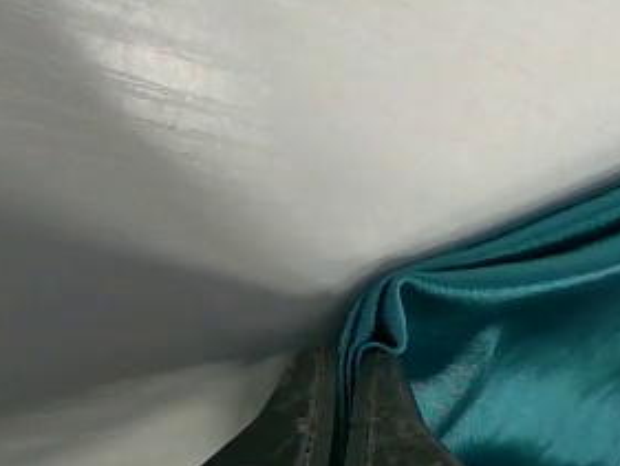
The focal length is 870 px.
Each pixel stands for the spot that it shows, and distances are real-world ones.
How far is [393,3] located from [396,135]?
2.4 cm

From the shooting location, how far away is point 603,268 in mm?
183

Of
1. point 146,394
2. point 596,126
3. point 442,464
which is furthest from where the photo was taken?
point 596,126

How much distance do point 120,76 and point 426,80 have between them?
0.168ft

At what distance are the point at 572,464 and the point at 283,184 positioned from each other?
15.2 cm

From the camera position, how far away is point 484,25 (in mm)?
133

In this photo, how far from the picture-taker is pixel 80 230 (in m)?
0.11

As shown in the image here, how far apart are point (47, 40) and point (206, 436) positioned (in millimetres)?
85

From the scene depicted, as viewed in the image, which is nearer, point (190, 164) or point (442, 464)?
point (442, 464)

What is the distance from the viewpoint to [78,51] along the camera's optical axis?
0.318 ft

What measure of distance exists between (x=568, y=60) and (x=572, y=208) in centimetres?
4.2

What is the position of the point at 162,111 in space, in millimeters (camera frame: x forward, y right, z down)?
(108, -18, -15)

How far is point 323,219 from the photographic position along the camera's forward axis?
139 mm

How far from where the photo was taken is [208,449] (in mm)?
160

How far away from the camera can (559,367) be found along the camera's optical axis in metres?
0.20

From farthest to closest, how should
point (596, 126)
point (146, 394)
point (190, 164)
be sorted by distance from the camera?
point (596, 126)
point (146, 394)
point (190, 164)

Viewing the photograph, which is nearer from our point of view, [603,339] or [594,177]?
[594,177]

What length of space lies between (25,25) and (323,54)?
0.132 ft

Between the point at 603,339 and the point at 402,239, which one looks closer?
the point at 402,239

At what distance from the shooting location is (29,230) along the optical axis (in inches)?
4.23

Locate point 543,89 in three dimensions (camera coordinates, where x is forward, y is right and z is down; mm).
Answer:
(153, 42, -26)

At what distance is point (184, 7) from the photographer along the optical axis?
0.332ft

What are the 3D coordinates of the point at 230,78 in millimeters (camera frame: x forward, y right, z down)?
(111, -10, -19)
